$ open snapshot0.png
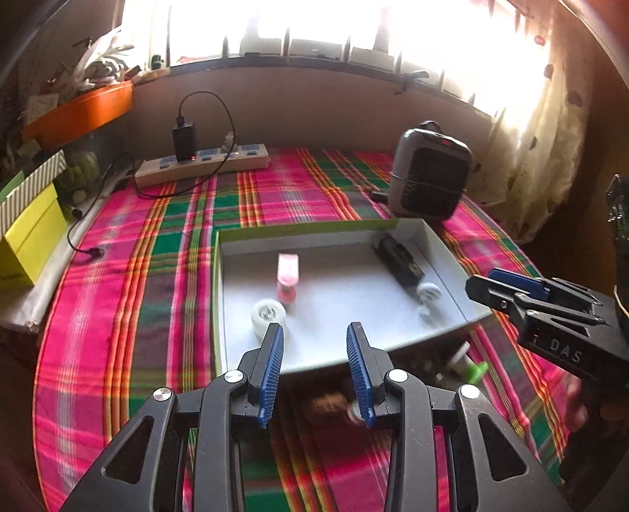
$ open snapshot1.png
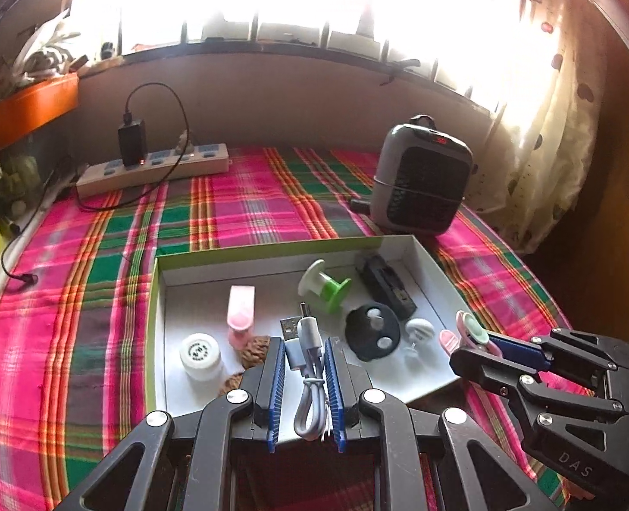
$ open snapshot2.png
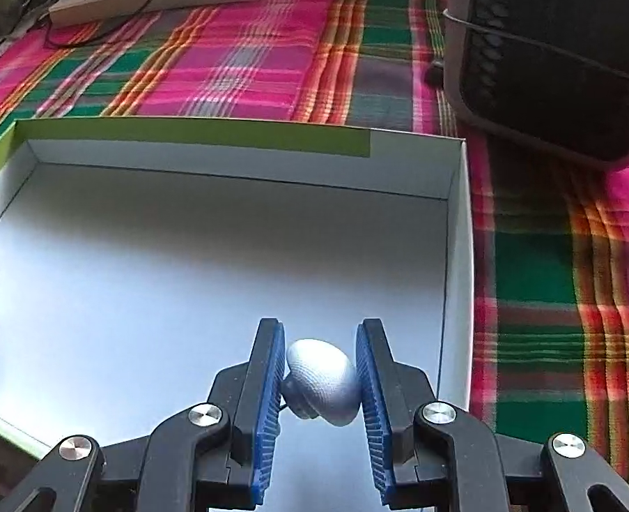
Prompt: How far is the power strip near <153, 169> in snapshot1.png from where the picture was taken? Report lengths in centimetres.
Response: The depth is 32.4 cm.

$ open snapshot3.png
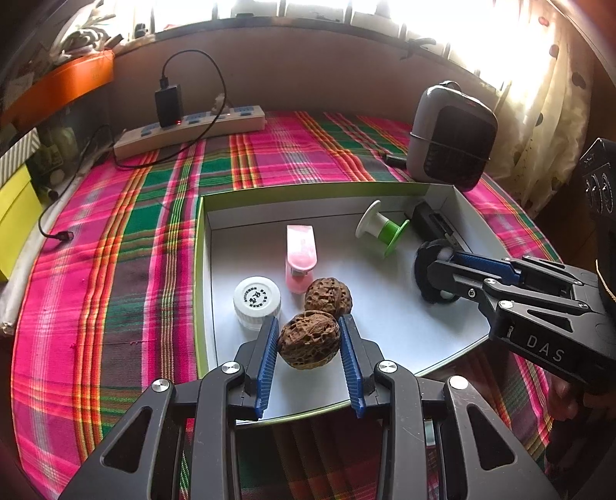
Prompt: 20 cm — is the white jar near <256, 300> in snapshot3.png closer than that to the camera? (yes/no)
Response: yes

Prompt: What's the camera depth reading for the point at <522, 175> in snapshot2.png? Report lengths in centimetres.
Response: 19.1 cm from the camera.

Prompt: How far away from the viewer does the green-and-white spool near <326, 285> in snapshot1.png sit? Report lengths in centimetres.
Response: It's roughly 20.1 cm from the lens.

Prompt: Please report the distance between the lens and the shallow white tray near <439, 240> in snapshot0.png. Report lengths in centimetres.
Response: Somewhere near 25.3 cm.

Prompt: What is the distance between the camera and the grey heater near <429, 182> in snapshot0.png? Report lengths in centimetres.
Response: Roughly 29.2 cm from the viewpoint.

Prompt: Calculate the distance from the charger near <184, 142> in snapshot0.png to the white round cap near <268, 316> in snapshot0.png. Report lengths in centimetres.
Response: Around 36.1 cm.

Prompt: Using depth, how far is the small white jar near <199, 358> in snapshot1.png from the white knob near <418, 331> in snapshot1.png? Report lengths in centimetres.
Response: That's roughly 15.8 cm.

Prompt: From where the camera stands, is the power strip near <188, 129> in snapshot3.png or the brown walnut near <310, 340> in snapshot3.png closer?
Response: It's the brown walnut.

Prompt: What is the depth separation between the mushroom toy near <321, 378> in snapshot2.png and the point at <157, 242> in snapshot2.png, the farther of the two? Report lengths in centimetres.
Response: Just about 7.8 cm.

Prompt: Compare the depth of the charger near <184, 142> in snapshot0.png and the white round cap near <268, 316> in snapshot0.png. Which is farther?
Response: The charger, by depth.

